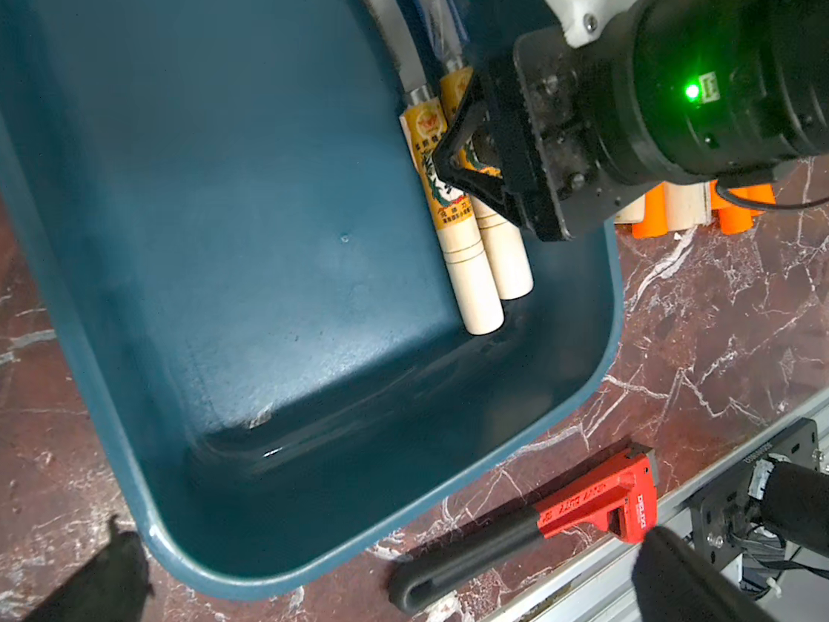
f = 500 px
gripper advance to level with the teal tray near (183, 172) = 158 millimeters
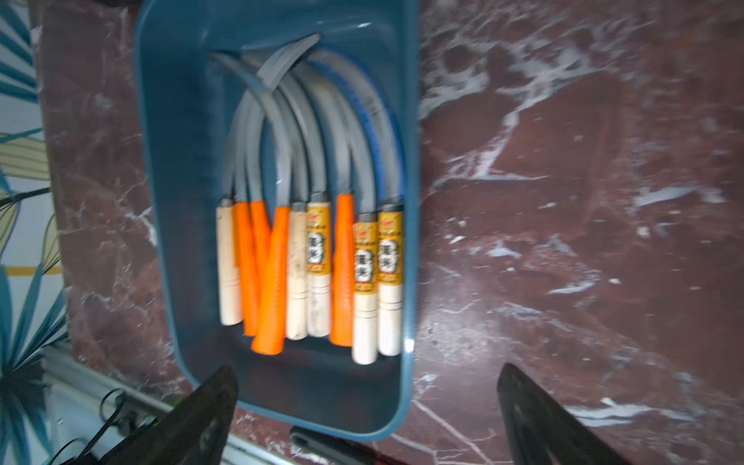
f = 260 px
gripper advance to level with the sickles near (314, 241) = 158 millimeters
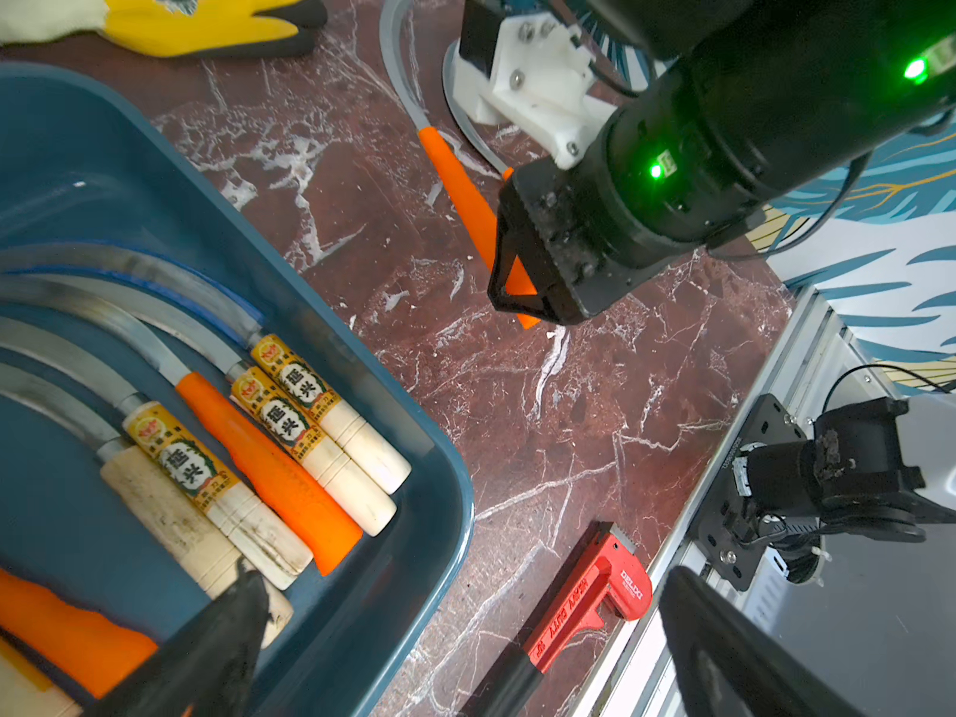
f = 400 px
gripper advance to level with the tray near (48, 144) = 205 millimeters
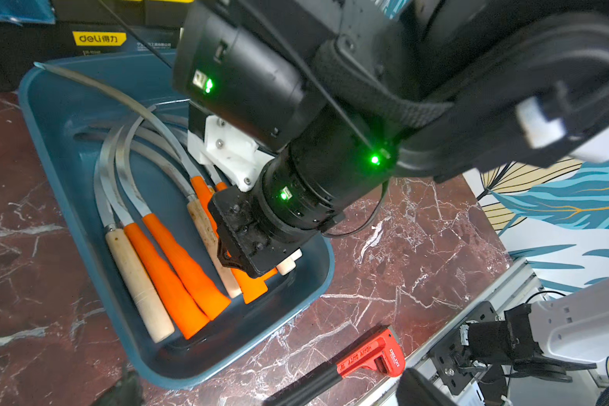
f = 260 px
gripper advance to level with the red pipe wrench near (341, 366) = 177 millimeters
